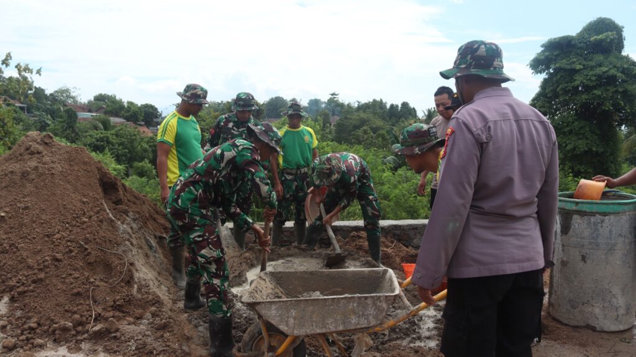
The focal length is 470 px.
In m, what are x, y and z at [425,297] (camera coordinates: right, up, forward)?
(0.51, -0.57, 2.23)

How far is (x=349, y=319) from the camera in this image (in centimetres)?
292

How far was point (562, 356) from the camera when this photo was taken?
3441mm

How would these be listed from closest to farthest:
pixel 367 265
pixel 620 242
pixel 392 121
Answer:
pixel 620 242 < pixel 367 265 < pixel 392 121

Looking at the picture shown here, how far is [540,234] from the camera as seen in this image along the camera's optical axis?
222 cm

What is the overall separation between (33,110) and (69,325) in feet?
121

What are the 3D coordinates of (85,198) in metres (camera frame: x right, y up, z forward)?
(-2.35, -0.20, 4.74)

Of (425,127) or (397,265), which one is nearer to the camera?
(425,127)

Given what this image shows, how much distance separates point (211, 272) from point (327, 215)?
2250 millimetres

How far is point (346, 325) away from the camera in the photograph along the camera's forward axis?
292cm

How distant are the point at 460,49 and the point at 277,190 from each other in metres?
3.75

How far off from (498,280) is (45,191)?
4.29 meters

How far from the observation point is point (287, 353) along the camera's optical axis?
3.10 m

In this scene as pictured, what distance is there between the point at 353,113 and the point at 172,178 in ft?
63.3

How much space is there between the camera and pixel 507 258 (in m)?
2.05

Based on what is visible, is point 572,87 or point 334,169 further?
point 572,87

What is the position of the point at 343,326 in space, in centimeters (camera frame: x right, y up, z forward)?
(16, -92, 291)

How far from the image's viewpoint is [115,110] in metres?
40.5

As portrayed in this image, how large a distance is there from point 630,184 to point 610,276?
73 centimetres

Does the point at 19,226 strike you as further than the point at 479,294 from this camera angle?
Yes

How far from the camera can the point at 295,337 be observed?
2.95 m

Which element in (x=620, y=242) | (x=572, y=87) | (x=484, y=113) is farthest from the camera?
(x=572, y=87)

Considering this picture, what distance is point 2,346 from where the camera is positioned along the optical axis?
3275 millimetres
